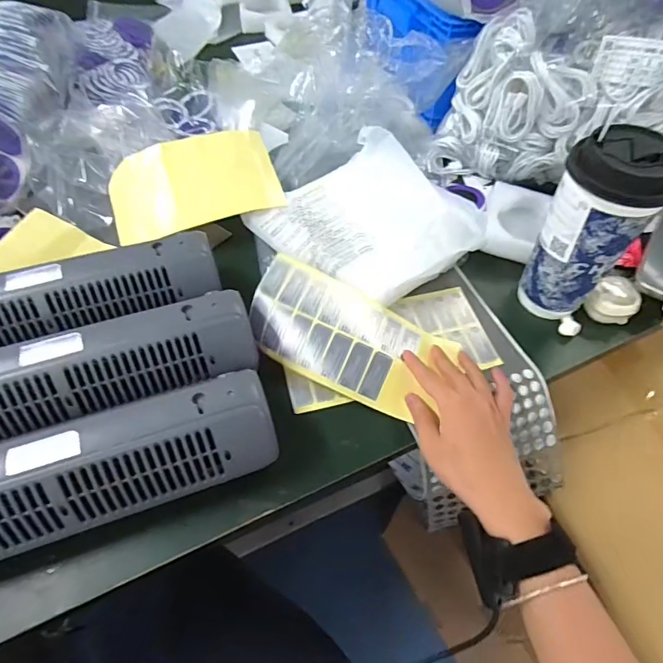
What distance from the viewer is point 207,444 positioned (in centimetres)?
34.2

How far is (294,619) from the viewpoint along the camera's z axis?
20.09 inches

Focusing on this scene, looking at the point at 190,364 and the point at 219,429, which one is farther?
the point at 190,364

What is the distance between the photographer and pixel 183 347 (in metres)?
0.390

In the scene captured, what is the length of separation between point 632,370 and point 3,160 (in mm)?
814

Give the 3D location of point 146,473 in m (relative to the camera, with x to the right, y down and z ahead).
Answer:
(-0.135, 0.104, 0.336)

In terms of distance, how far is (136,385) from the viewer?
388 mm

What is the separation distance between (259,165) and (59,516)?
0.417 m

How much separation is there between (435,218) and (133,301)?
12.72 inches

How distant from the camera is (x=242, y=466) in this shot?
0.362m

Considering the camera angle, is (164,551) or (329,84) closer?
(164,551)

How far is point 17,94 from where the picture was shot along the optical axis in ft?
1.822

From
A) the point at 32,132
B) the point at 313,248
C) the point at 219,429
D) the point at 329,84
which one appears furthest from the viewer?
the point at 329,84

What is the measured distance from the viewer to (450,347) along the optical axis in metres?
0.463

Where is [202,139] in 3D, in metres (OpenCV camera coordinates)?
(-0.151, -0.225, 0.539)

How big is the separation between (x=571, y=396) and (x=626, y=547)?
0.163 meters

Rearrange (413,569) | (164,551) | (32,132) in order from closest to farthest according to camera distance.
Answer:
(164,551)
(32,132)
(413,569)

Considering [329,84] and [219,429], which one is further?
[329,84]

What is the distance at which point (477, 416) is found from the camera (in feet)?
1.195

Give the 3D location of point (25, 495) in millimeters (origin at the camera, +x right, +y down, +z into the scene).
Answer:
(-209, 112, 313)

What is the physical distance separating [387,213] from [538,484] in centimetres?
32.7

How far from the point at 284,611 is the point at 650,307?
51.1cm

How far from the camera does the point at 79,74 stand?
67.1 cm
